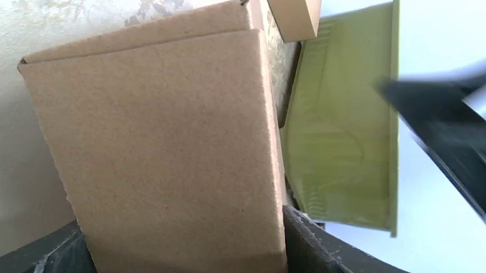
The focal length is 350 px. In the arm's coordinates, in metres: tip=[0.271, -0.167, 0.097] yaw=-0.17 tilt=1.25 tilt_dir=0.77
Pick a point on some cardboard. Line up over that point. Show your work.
Cardboard: pixel (159, 127)
Where the gripper would land: (53, 197)
Error right in the picture ≈ -0.057 m (measured in the arm's xy plane; from this camera angle, the point appears right of the landing spot)
Error up in the picture ≈ 0.029 m
Picture right, in the arm's axes = (cos(yaw), sin(yaw)) = (cos(-0.17), sin(-0.17)) = (0.986, -0.169)
Picture up, in the arm's axes = (-sin(yaw), cos(yaw)) = (0.169, 0.986)
Move = error right × picture right + error up × picture up = -0.057 × (0.986, -0.169) + 0.029 × (0.169, 0.986) = (-0.051, 0.038) m
Goal = tip + move = (0.271, -0.167) + (-0.051, 0.038) = (0.220, -0.129) m
Length of the move = √((-0.051)² + 0.038²) = 0.064 m
Lined up to begin with (within 0.02 m)? 0.064 ≥ 0.02, so no
